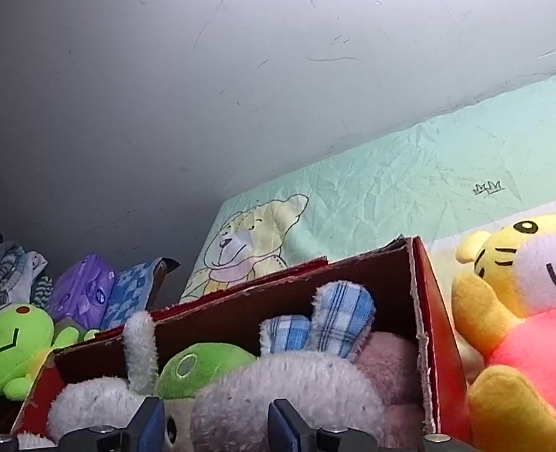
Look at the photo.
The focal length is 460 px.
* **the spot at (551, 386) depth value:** 7.5 in
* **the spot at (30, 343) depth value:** 19.8 in
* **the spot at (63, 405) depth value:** 9.5 in
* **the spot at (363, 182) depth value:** 22.6 in
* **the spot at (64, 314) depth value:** 24.1 in
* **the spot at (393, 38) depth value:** 22.4 in
